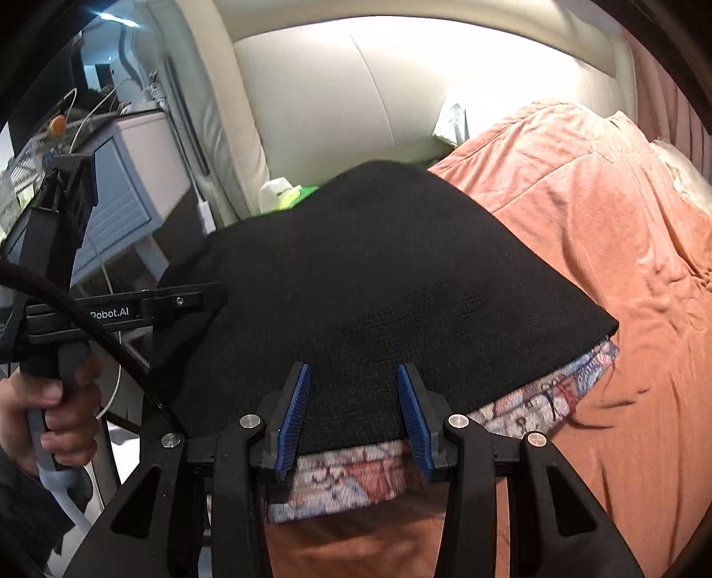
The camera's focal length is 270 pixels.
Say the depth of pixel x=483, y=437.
That's 6.9 centimetres.

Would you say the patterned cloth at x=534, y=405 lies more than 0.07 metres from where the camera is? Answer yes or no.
Yes.

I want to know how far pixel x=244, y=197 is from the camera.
46.9 centimetres.

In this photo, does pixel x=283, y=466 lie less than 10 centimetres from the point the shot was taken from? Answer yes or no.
Yes.

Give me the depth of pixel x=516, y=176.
Its depth is about 28.3 centimetres.

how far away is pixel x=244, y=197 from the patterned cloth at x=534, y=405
Looks like 52.2 centimetres.

